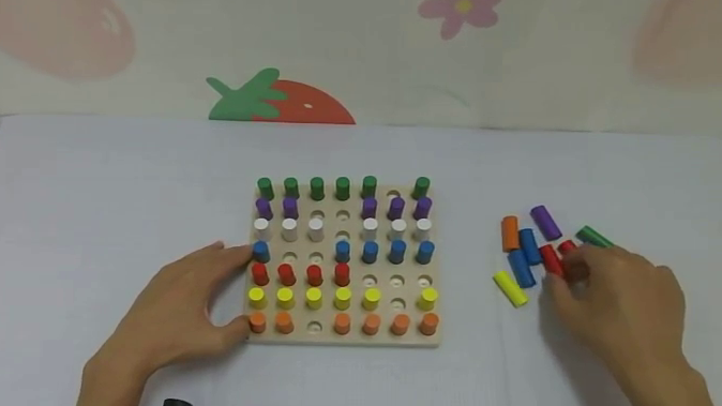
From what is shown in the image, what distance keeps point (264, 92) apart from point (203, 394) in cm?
35.6

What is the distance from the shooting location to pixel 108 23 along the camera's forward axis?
20.55 inches

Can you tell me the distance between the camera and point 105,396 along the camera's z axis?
1.283ft

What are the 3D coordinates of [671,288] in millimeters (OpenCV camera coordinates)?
(255, 80, 478)

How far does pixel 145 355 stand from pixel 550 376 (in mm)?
359

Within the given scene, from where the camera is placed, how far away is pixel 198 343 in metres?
0.435

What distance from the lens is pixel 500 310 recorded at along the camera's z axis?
21.23 inches

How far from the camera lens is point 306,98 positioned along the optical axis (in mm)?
621

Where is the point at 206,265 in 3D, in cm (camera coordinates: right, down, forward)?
(-14.6, 6.5, 50.3)

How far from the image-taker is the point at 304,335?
20.05 inches

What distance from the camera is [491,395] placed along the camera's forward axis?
500mm

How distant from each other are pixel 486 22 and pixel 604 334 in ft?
1.030

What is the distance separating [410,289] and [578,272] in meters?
0.155

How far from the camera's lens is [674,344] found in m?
0.442

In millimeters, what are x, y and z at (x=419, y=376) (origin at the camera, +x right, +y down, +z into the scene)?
(55, 180, 506)

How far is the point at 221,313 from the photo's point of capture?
1.685 feet

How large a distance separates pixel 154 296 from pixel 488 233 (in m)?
0.335
